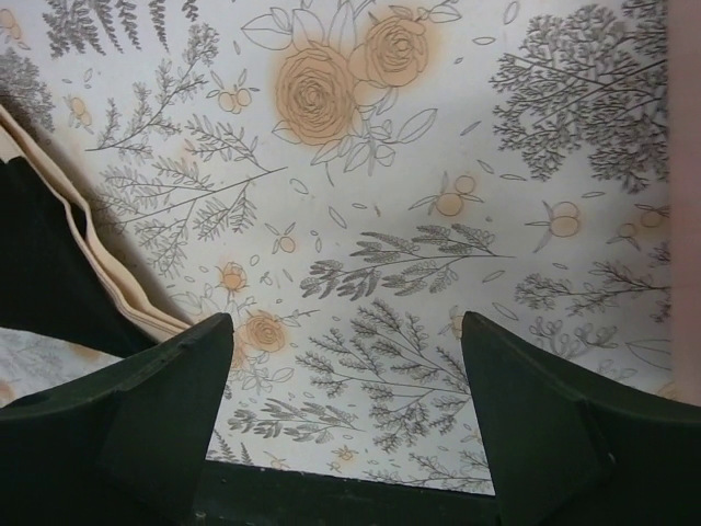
[request] Which is the more distant of the point at (x=331, y=261) and the point at (x=501, y=29)?
[reply] point at (x=331, y=261)
[request] distance the point at (x=684, y=341) and the point at (x=366, y=239)
[mm]
[reply] 140
[request] Depth estimate for the point at (x=429, y=380), please. [mm]
[reply] 232
[request] Work out how far the point at (x=68, y=484) is from the point at (x=331, y=261). [mm]
[reply] 168
